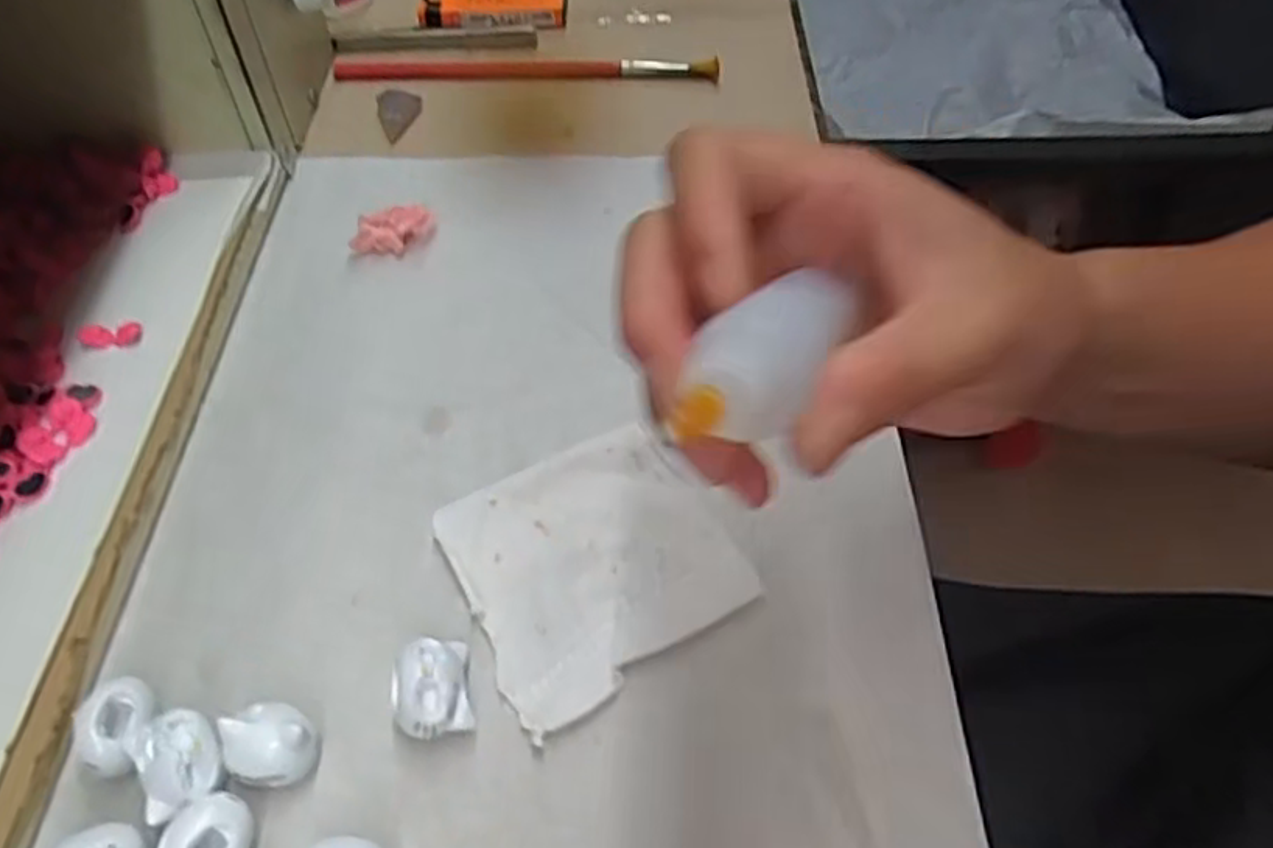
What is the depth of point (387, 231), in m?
0.402
